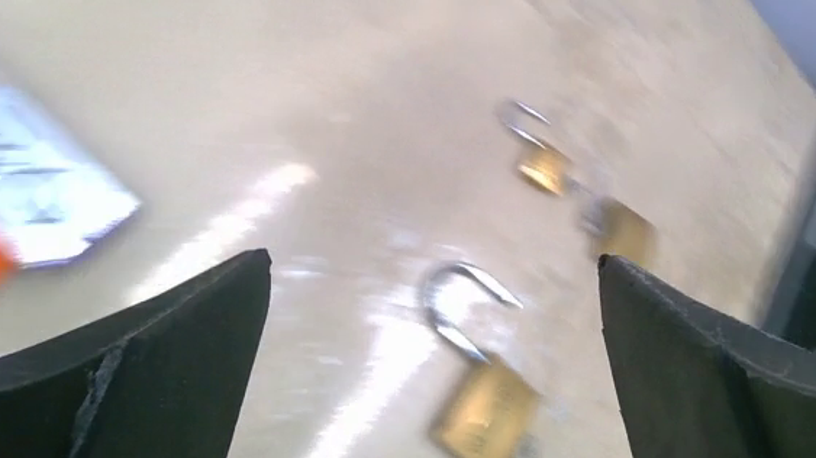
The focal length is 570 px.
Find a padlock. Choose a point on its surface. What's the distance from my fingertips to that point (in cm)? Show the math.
Where the fingertips would meet: at (431, 266), depth ≈ 14.8 cm
Padlock: at (542, 161), depth ≈ 45.5 cm
Forward = object depth − fingertip depth = 45.5 − 14.8 = 30.7 cm
Right of the fingertips ≈ 7.2 cm
Down from the fingertips ≈ -3.3 cm
Total distance = √(forward² + right² + down²) = √(30.7² + 7.2² + (-3.3)²) = 31.7 cm
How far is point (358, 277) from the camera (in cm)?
36.6
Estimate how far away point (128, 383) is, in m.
0.084
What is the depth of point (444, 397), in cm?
37.2
